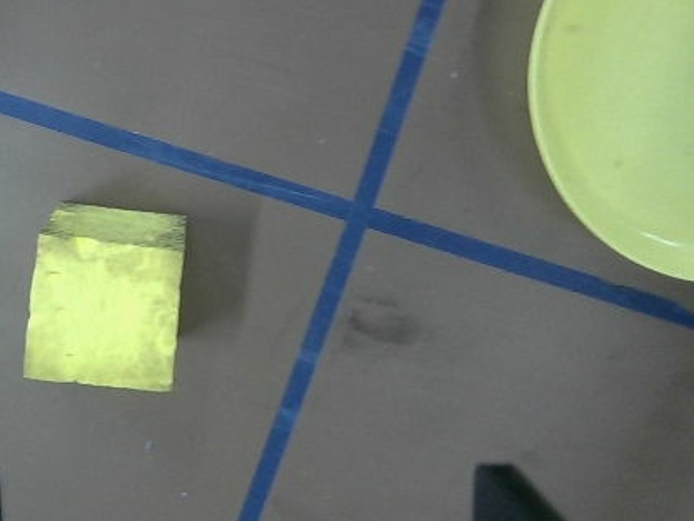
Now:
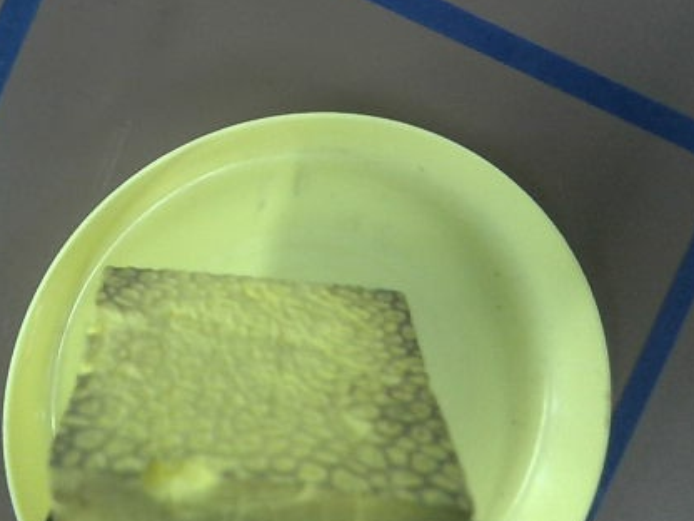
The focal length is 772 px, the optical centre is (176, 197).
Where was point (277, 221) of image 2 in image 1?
out of view
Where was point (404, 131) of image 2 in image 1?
out of view
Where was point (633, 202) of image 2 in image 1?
out of view
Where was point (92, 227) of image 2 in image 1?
out of view
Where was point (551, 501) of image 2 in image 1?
out of view
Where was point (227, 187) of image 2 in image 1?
out of view
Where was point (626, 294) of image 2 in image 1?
out of view
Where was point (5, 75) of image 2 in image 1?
out of view
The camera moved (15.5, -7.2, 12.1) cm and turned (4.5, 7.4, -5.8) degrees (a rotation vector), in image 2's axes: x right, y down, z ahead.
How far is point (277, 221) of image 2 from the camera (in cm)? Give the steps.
Match in image 1: out of view, so can't triangulate
Depth by eye ≈ 23.7 cm
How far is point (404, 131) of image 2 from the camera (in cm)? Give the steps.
Match in image 1: out of view, so can't triangulate
Depth by eye ≈ 22.7 cm
